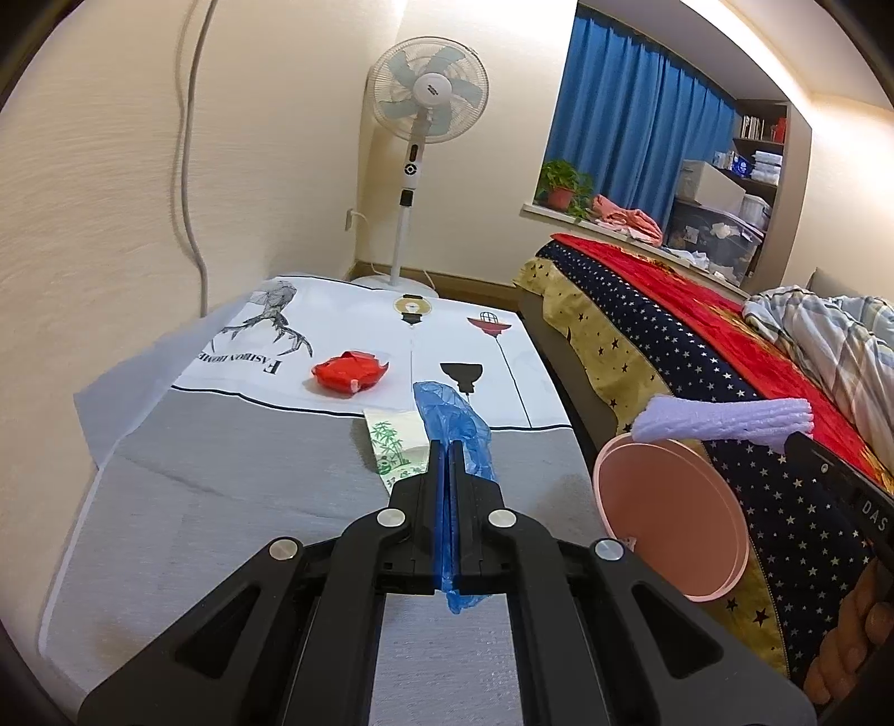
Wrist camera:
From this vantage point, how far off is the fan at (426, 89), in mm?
880
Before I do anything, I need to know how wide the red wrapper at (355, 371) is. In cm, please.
6.8
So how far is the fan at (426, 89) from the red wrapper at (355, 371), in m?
1.063
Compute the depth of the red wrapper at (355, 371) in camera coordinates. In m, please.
0.364
